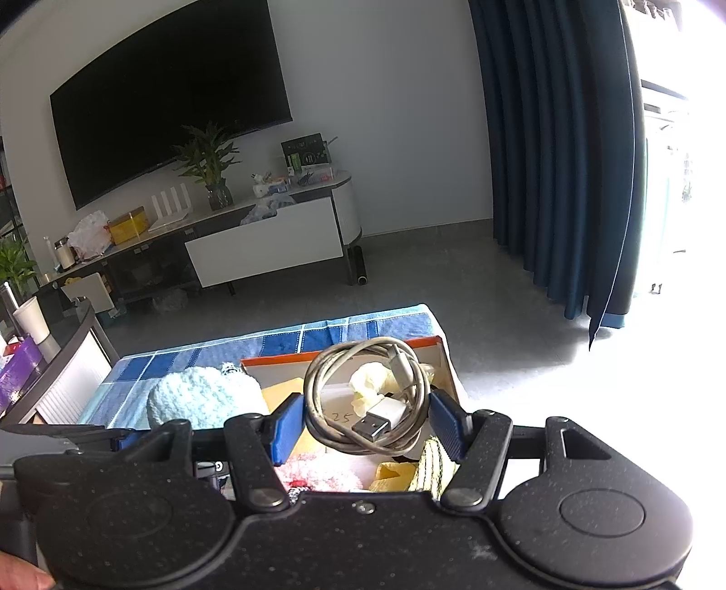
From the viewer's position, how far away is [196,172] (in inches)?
48.28

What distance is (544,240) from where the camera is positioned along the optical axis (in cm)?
101.6

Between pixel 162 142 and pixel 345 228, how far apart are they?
3.281ft

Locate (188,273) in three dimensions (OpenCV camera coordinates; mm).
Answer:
(-784, -198, 1365)

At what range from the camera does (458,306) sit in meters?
1.133

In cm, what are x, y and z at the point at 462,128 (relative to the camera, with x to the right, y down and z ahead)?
(45.1, -87.3, 134.0)

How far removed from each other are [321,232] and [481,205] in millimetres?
870

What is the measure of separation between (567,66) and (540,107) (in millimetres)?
197

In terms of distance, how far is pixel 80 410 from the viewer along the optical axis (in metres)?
0.554

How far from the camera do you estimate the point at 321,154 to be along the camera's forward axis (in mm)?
1342

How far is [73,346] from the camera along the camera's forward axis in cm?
53.4

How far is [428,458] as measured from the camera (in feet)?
0.684

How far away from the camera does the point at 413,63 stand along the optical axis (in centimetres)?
118.1

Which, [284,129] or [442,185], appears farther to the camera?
[442,185]

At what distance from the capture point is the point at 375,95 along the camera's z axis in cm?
126.4

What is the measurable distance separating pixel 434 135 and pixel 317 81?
587mm

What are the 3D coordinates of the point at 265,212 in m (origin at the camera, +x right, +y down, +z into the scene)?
(-0.353, -0.378, 1.140)

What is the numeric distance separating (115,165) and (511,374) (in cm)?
194.7

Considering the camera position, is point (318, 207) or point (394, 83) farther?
point (394, 83)

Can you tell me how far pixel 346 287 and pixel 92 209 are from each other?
1.551 meters

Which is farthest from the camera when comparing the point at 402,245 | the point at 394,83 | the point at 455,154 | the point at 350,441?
the point at 402,245

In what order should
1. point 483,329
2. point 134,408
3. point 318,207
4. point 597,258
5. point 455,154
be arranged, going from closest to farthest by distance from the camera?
point 134,408 < point 597,258 < point 483,329 < point 318,207 < point 455,154

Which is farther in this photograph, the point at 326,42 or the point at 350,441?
the point at 326,42
